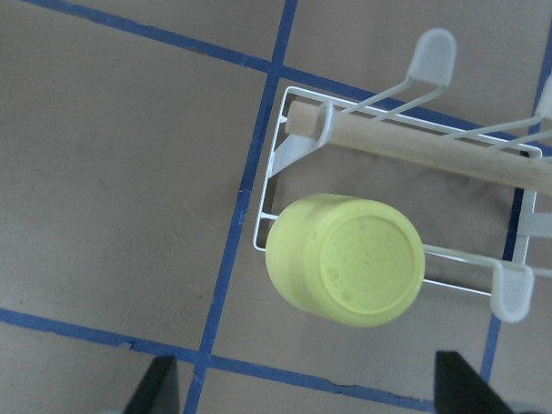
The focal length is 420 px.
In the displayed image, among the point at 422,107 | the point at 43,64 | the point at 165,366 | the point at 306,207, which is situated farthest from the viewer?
the point at 422,107

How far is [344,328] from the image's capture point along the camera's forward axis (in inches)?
13.64

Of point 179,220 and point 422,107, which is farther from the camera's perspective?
point 422,107

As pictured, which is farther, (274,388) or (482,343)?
(482,343)

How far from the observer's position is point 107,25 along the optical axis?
0.328 meters

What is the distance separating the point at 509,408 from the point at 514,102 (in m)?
0.332

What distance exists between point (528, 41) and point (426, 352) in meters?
0.288

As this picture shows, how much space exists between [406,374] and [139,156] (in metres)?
0.281

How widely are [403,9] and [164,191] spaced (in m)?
0.253

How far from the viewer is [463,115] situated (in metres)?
0.365

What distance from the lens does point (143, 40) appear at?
13.06 inches

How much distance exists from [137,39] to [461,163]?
26.6cm

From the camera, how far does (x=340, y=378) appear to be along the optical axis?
34.5 centimetres

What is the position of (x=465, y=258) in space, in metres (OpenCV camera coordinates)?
(0.160, 0.044, 0.359)

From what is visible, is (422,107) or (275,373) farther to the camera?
(422,107)

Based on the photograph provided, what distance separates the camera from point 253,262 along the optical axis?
338 millimetres

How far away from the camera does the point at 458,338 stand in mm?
359

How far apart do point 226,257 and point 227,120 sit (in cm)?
10.9

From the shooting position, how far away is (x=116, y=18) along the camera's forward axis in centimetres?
32.9

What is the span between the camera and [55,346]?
31.6 cm

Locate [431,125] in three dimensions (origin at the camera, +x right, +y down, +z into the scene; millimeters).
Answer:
(128, -68, 351)

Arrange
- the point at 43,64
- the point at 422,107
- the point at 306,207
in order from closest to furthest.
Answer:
1. the point at 306,207
2. the point at 43,64
3. the point at 422,107

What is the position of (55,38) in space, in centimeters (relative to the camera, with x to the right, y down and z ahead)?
(-16.9, -12.9, 32.3)
